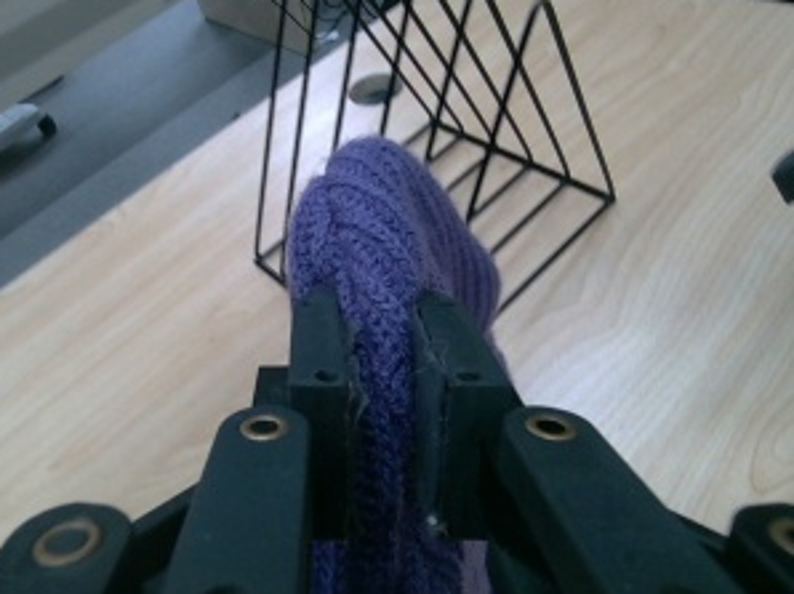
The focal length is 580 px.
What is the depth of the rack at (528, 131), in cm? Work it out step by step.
Real span ≈ 27.6 cm
Edges: (267, 129), (604, 159)
Span in the image = √((604 - 267)² + (159 - 129)²) = 338 px
Distance = focal length · real span / span in the image = 580 · 27.6 / 338 = 47.4 cm
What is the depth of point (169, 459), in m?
0.342
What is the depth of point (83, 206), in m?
1.503
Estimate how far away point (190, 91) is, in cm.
172.3
